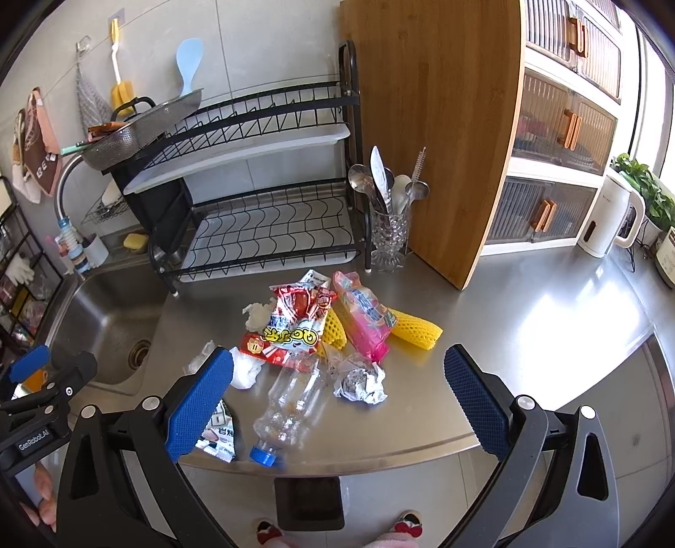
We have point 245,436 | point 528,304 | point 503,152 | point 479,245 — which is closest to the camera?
point 503,152

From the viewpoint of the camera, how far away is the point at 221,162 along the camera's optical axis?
297 mm

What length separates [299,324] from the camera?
35.2 centimetres

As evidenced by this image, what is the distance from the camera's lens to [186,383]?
78mm

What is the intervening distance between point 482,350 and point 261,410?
0.34 metres

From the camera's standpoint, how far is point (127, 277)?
61.3 centimetres

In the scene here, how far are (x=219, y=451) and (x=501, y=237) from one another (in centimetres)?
61.3

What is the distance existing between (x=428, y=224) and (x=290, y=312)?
27.2cm

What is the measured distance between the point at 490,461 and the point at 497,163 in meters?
1.15

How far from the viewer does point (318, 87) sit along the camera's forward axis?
16.53 inches

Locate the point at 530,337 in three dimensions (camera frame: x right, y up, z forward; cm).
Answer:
(33.3, -10.3, 34.7)

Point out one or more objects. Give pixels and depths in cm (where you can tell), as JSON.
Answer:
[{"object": "glass cutlery holder", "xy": [388, 235]}, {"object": "white kettle", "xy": [608, 219]}, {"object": "leaning wooden board", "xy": [438, 126], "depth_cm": 30.2}, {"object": "blue cap", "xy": [263, 457], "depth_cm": 24.0}, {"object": "pink wrapper", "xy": [364, 320], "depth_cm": 36.4}, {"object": "red snack bag", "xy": [295, 324], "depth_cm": 35.7}]

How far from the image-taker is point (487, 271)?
45.6 centimetres

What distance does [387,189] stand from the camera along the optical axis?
0.36 meters

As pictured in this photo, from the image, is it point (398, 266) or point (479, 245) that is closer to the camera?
point (479, 245)

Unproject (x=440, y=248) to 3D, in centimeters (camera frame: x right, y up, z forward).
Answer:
(18.1, 5.0, 42.7)

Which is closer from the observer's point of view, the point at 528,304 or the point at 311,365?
the point at 311,365

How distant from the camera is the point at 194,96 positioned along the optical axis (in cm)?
33.9
